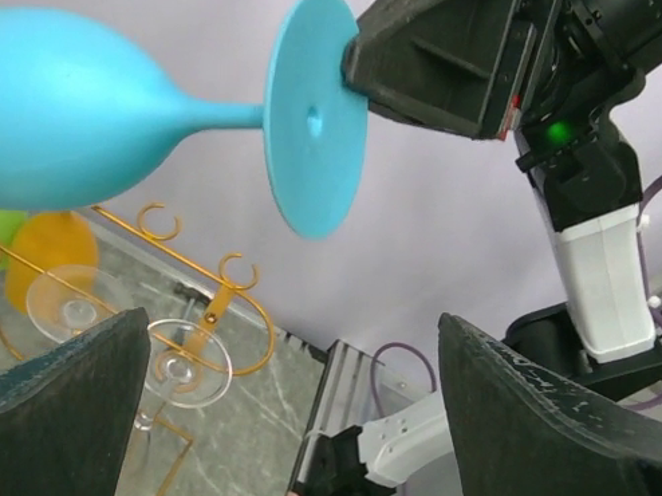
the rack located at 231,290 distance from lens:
466 millimetres
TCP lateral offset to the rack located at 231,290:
63 millimetres left
